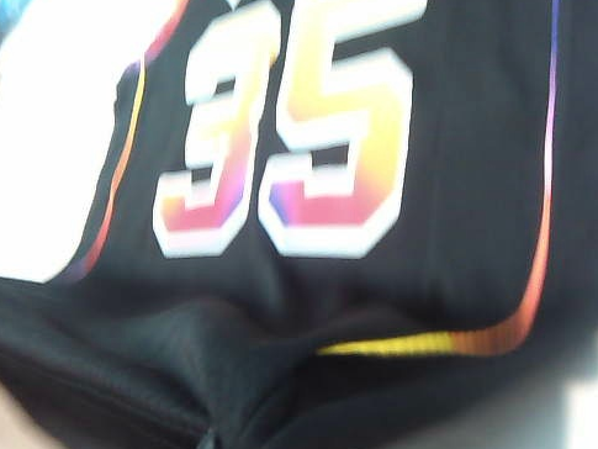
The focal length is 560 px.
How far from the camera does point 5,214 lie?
2.111ft

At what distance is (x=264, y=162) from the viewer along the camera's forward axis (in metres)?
0.368

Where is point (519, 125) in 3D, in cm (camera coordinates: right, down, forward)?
(10.1, -4.6, 26.0)

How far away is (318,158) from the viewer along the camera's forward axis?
0.336 metres

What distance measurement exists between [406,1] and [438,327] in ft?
0.619

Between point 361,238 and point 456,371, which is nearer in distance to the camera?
point 456,371

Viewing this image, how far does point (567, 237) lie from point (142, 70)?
411 mm

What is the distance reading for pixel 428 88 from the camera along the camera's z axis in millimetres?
299

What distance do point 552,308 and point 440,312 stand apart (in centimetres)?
4.6

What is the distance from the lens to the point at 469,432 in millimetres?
238

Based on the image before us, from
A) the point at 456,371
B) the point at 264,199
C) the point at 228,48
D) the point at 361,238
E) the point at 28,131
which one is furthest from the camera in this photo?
the point at 28,131

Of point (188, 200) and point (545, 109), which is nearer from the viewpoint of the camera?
point (545, 109)

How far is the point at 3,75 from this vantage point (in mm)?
778

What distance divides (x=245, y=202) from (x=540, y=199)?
188 millimetres

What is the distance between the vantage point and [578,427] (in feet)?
0.695

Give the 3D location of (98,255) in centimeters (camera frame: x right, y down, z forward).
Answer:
(-17.2, 2.7, 47.9)

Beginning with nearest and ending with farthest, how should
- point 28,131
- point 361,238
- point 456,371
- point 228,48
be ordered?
point 456,371, point 361,238, point 228,48, point 28,131

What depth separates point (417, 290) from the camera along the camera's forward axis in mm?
260

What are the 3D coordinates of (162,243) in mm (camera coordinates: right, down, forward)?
(-103, 14, 420)

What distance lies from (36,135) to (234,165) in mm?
367

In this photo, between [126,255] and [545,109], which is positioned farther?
[126,255]

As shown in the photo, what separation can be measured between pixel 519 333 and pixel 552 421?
1.38 inches

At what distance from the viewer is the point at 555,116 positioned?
0.819 feet
